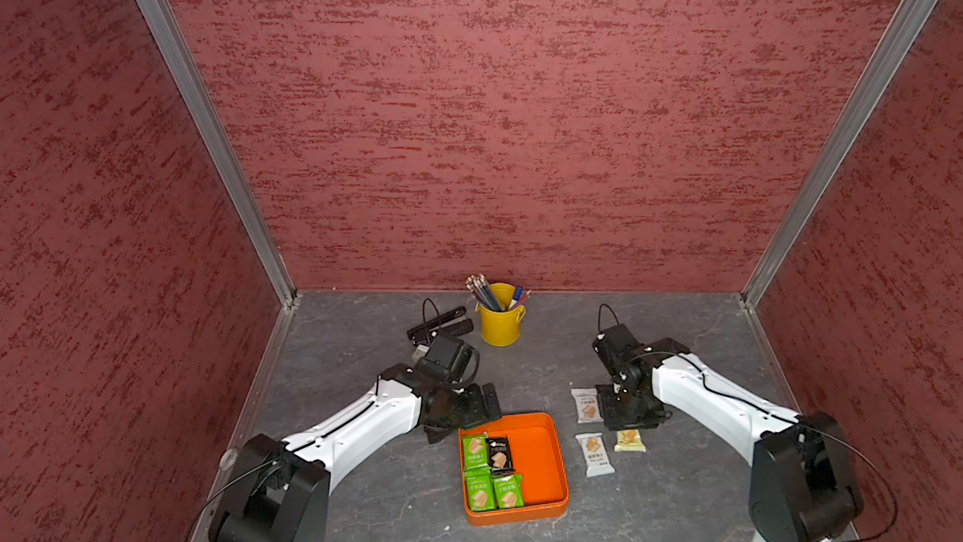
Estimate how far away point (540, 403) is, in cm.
103.3
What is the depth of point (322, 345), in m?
1.130
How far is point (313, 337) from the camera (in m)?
1.153
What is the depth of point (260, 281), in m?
1.162
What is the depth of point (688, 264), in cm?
120.2
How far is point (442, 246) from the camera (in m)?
1.162
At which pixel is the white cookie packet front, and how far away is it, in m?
(592, 450), 0.948 m
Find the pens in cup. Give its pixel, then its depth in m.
(479, 288), 1.018 m
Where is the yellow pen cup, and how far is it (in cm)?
(499, 328), 110.6 cm
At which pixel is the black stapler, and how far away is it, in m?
(454, 322), 1.146 m
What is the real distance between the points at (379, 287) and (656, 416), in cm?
77.5
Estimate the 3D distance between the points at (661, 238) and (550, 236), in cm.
26.3
